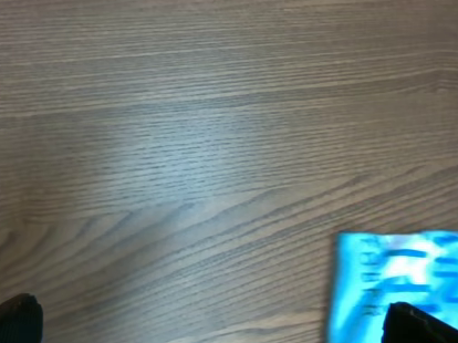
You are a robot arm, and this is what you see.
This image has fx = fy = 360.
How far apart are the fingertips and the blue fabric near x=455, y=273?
About 39 centimetres.
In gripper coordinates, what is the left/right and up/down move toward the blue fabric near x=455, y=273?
26 centimetres to the right / 18 centimetres down.
